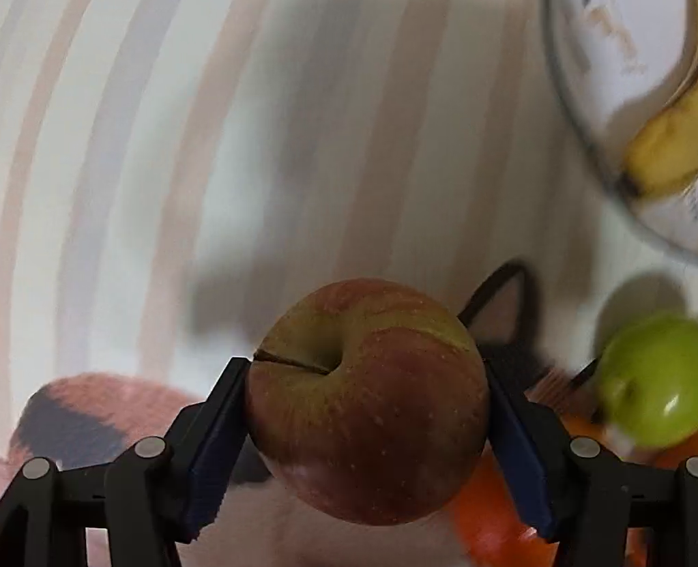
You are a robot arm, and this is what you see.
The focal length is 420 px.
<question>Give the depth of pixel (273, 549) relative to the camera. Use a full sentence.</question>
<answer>The z-distance from the camera to pixel (273, 549) is 152 mm.</answer>
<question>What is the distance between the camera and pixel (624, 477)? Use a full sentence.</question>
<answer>The camera is separated from pixel (624, 477) by 60 mm.</answer>
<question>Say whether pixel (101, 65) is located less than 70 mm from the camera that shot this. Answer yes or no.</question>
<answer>No.</answer>
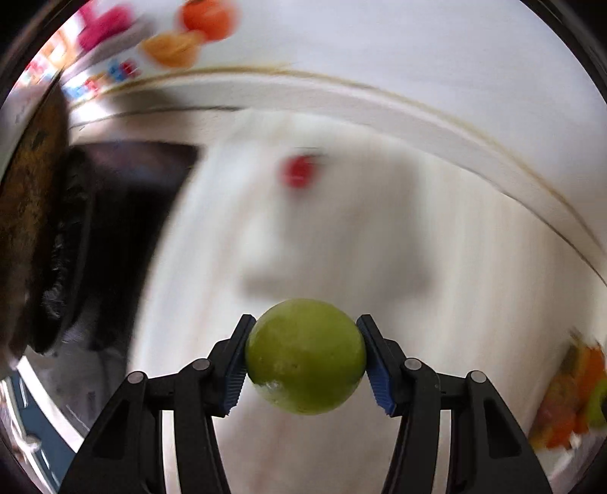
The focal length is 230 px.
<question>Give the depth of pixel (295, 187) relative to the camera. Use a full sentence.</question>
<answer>The z-distance from the camera to pixel (295, 187) is 203 mm.</answer>
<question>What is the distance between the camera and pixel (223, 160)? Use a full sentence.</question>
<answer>The camera is separated from pixel (223, 160) by 210 mm.</answer>
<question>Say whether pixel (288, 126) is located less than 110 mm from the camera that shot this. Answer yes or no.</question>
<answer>No.</answer>
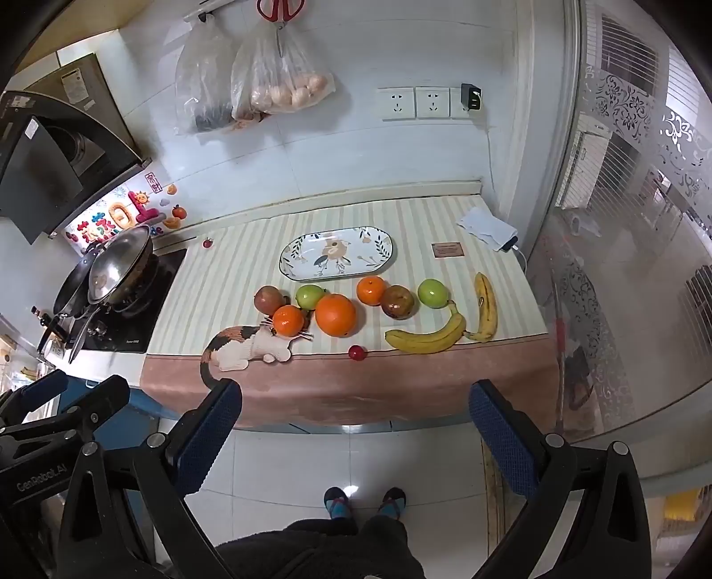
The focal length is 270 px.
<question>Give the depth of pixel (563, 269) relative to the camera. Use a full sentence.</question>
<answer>The z-distance from the camera to pixel (563, 269) is 563 mm.</answer>
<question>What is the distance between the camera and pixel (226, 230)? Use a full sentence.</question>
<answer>The camera is separated from pixel (226, 230) by 845 mm.</answer>
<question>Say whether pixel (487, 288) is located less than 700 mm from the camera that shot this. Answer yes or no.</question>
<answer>Yes.</answer>
